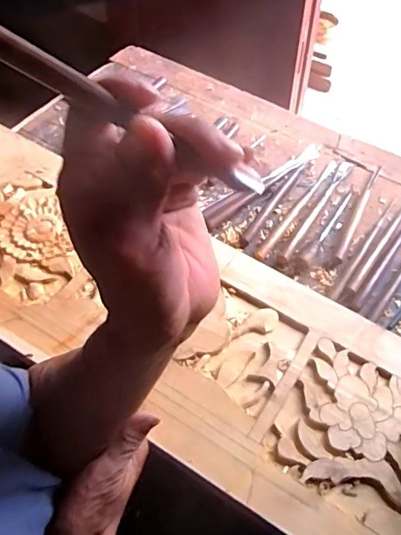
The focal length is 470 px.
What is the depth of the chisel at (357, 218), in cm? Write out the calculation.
Opposite edges: (376, 167), (337, 260)
True size ~ 16.5 cm
Size in the image = sqrt((376 - 337)**2 + (260 - 167)**2) = 101 px
Distance from the camera = focal length * true size / size in the image = 470 * 16.5 / 101 = 76.8 cm
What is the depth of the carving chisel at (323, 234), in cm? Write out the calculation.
Opposite edges: (352, 191), (298, 268)
True size ~ 14.6 cm
Size in the image = sqrt((352 - 298)**2 + (268 - 191)**2) = 94 px
Distance from the camera = focal length * true size / size in the image = 470 * 14.6 / 94 = 73.0 cm
